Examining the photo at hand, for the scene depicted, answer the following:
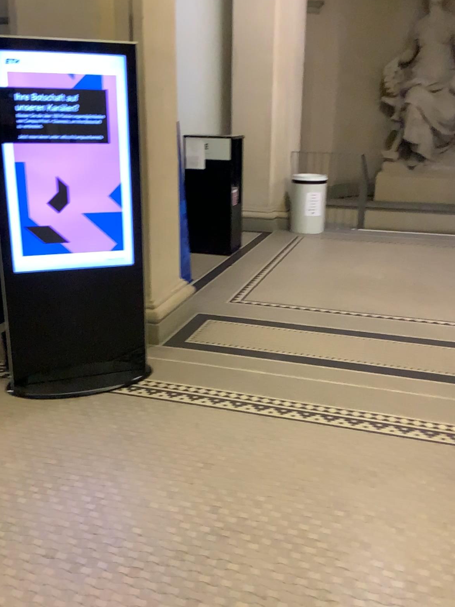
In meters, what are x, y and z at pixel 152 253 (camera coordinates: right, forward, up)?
(-0.50, 4.12, 0.33)

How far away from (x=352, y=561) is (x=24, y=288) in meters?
2.11

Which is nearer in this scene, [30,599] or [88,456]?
[30,599]

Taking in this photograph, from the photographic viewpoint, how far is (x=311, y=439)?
116 inches

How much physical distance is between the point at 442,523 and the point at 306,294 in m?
2.74

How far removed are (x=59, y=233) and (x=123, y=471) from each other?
52.6 inches

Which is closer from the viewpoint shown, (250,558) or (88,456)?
(250,558)

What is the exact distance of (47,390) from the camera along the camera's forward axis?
3366mm

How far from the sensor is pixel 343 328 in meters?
4.35

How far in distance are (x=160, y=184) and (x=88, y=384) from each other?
1.44m

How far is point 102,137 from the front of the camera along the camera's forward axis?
3211 millimetres

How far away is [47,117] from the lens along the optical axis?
3.09m

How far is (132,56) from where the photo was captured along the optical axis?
10.7ft

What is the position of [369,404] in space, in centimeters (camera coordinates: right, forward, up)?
(76, 330, -54)

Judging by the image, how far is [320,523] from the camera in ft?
7.75

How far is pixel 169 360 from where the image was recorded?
3814 millimetres

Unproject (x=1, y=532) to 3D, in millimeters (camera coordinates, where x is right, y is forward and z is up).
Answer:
(-827, 2317, -836)

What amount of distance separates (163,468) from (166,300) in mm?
1804

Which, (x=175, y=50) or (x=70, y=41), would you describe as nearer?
(x=70, y=41)

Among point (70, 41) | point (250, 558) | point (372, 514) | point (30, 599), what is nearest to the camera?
point (30, 599)

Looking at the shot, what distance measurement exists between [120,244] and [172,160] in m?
1.05

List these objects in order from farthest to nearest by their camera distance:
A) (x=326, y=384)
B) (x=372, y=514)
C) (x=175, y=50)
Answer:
(x=175, y=50), (x=326, y=384), (x=372, y=514)

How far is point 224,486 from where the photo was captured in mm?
2591
